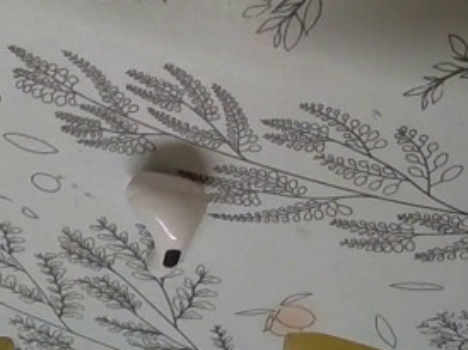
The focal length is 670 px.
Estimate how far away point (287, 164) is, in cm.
13.1
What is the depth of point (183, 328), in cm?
17.2
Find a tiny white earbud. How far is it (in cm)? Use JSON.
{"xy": [168, 204], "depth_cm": 12.7}
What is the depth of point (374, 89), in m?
0.117
